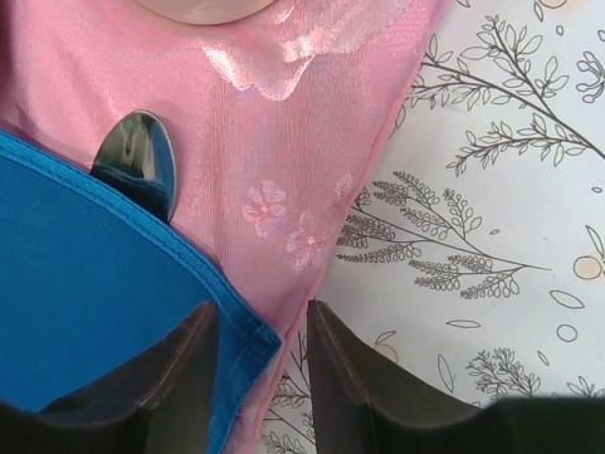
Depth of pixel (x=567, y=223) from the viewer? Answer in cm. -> Approx. 16.9 cm
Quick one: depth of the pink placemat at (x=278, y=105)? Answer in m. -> Approx. 0.167 m
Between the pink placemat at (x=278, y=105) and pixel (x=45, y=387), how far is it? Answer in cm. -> Approx. 13.8 cm
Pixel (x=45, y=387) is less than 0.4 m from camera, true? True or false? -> True
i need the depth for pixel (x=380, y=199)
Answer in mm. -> Approx. 176 mm
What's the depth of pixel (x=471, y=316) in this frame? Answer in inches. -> Approx. 6.8 in
